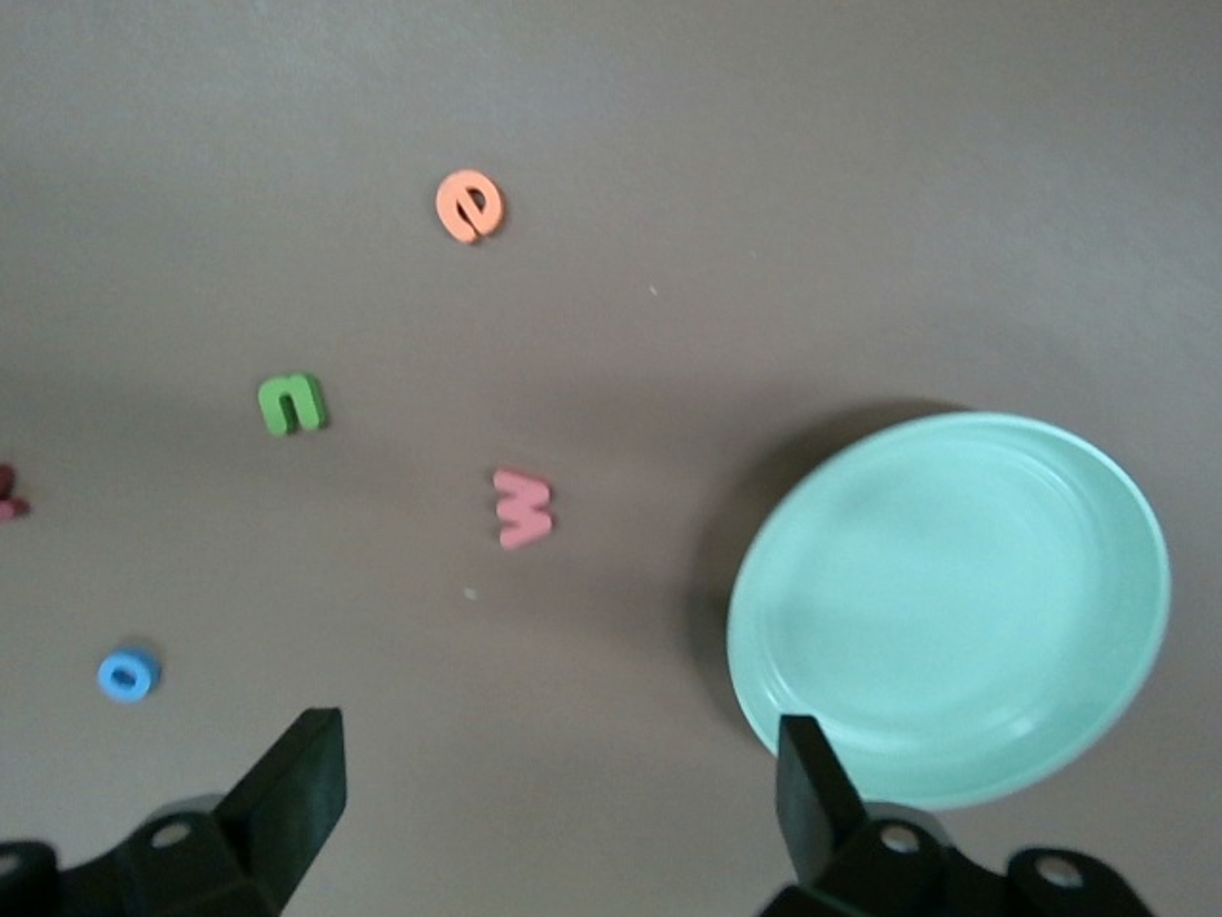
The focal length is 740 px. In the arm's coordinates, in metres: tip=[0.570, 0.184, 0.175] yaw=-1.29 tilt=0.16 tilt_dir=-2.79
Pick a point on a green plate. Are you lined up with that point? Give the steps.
Green plate: at (951, 597)
Spot straight below the gripper: (583, 486)
Error right in the picture ≈ 0.173 m
Error up in the picture ≈ -0.056 m
Picture right, in the arm's axes = (cos(yaw), sin(yaw)) = (cos(-1.29), sin(-1.29)) = (0.277, -0.961)
Picture up, in the arm's axes = (-sin(yaw), cos(yaw)) = (0.961, 0.277)
Move = error right · picture right + error up · picture up = 0.173 · (0.277, -0.961) + (-0.056) · (0.961, 0.277) = (-0.006, -0.182) m
Goal = tip + move = (0.570, 0.184) + (-0.006, -0.182) = (0.564, 0.002) m
Length of the move = √((-0.006)² + (-0.182)²) = 0.182 m
Lined up (within 0.02 m)? 0.182 ≥ 0.02, so no
